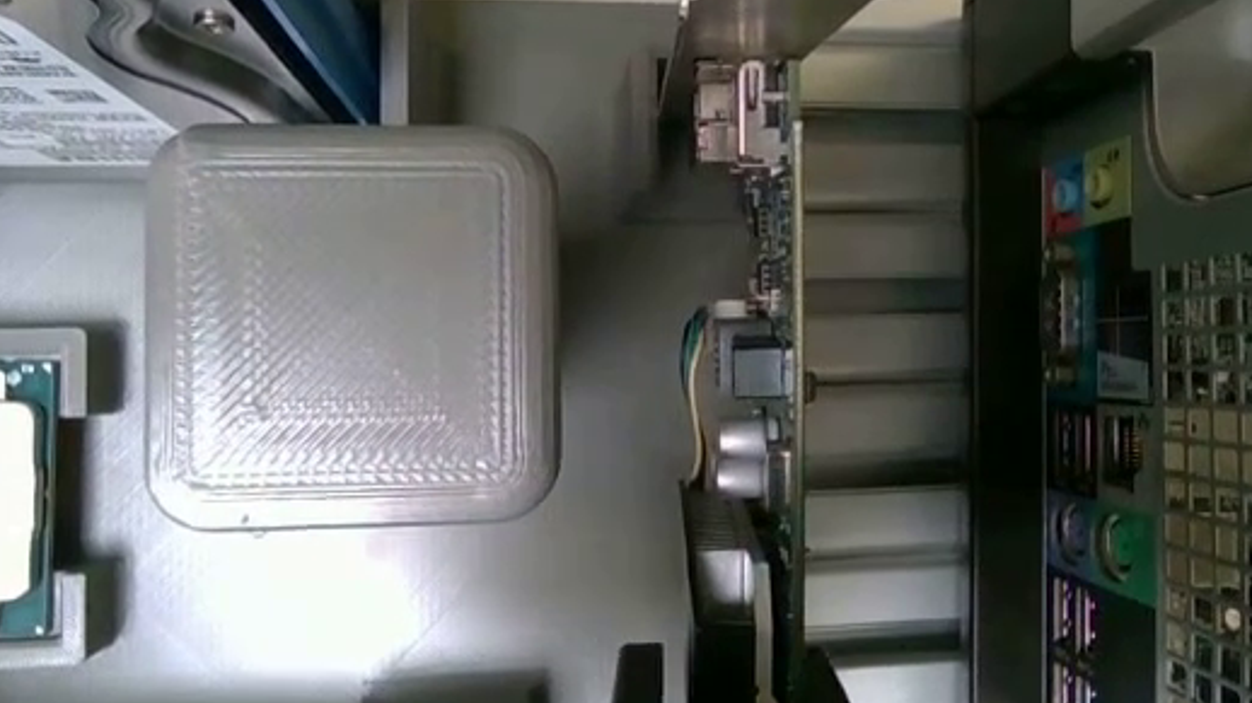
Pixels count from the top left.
Q: Scanning the photo from the right edge inward, does the gpu show up later than the square grey printed block located at x=354, y=322? Format: JSON
A: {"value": "no"}
Q: Reading the picture like a line of English text, which of the gpu or the square grey printed block located at x=354, y=322 would you reach last? Format: JSON
A: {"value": "the gpu"}
Q: If this photo were converted to a disparity image with closer points shown lighter, which would be darker, the square grey printed block located at x=354, y=322 or the gpu? Format: JSON
A: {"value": "the gpu"}
Q: A rangefinder aimed at the gpu accidentally measured the square grey printed block located at x=354, y=322 instead. Is the resulting reading for the gpu too high or too low? Format: JSON
A: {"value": "too low"}
